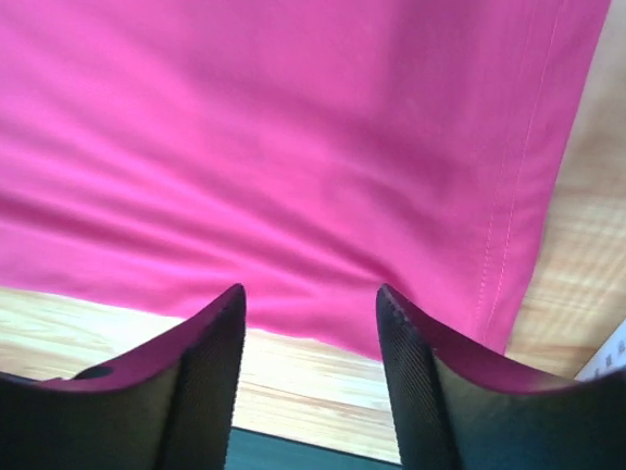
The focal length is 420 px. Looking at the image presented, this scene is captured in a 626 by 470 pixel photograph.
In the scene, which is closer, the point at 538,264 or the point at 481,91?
the point at 481,91

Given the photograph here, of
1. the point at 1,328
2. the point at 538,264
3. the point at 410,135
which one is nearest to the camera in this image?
the point at 410,135

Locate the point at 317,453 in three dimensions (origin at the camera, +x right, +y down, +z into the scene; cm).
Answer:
(0.4, 17.5, 33.6)

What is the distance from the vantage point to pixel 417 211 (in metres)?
0.185

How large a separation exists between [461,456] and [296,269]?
0.158 metres

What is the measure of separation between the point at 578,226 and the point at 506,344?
8.0 cm

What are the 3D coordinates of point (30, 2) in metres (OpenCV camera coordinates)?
(-0.110, -0.091, 0.163)

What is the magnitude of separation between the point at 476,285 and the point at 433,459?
0.438ft

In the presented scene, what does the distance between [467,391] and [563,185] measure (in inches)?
5.21

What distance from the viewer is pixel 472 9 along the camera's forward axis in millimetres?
135

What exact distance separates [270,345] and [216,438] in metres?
0.160

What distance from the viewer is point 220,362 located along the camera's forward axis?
0.110 metres

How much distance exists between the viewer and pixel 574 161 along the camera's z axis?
0.516 feet

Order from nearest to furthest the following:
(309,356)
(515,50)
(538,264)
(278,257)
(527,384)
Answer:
(527,384), (515,50), (538,264), (278,257), (309,356)

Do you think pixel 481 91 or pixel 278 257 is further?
pixel 278 257

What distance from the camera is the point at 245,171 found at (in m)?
0.191

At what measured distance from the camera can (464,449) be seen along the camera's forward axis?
65 mm

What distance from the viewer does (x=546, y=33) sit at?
13.5 centimetres

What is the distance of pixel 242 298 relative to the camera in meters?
0.145

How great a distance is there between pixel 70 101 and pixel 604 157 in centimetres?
22.1

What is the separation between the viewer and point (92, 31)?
0.165m

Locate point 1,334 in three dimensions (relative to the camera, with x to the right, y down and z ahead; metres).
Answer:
(-0.246, 0.079, 0.329)

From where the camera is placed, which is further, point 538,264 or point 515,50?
point 538,264
